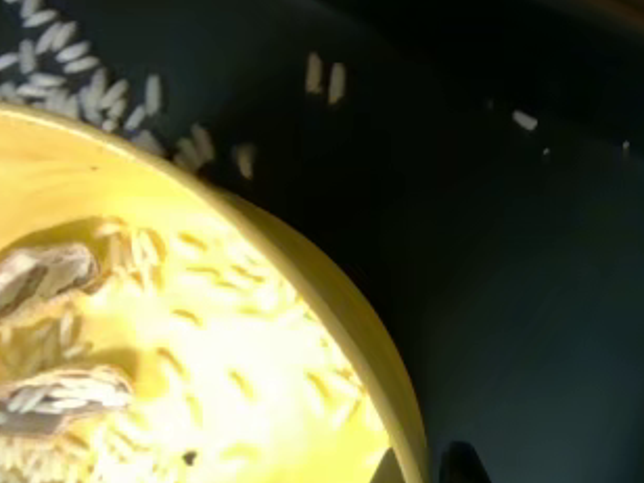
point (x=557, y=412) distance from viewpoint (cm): 11.3
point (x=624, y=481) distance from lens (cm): 11.1
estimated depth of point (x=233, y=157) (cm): 12.6
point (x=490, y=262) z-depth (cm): 11.4
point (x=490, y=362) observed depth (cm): 11.6
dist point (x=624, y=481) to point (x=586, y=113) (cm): 6.4
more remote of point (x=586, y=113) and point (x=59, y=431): point (x=59, y=431)
